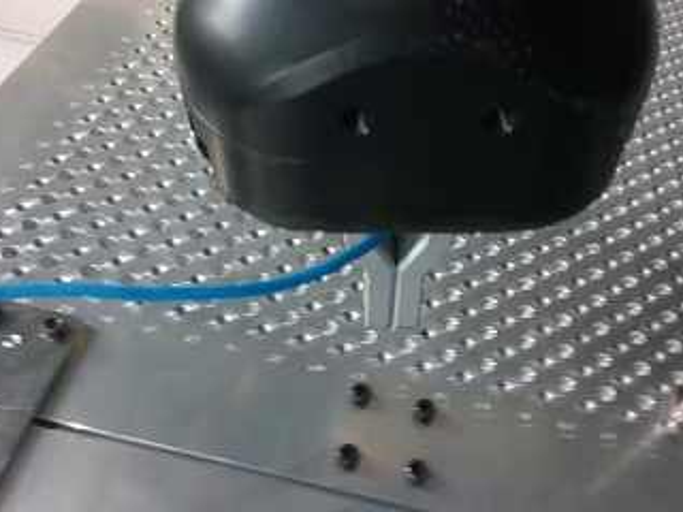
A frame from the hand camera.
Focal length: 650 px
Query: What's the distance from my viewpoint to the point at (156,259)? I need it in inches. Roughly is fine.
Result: Around 13 inches
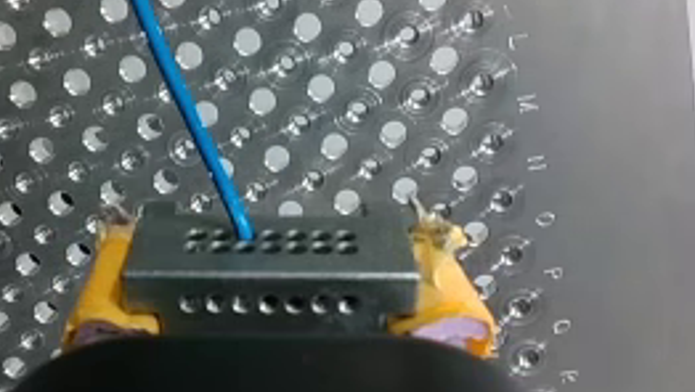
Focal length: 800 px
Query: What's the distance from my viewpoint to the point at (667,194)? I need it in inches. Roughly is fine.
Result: Around 11 inches
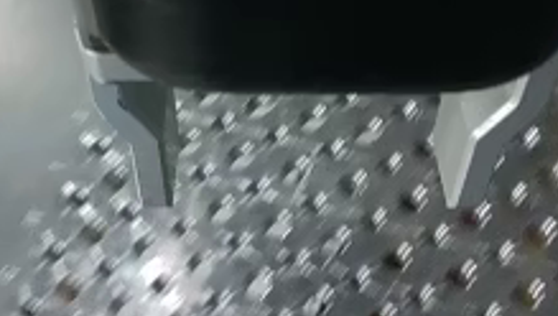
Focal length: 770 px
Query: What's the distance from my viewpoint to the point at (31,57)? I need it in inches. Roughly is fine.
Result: Around 11 inches
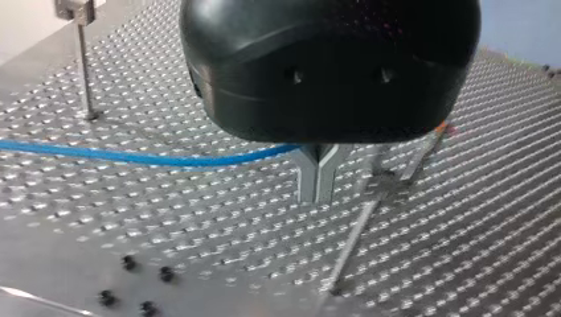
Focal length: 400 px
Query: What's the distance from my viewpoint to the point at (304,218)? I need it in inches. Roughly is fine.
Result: Around 15 inches
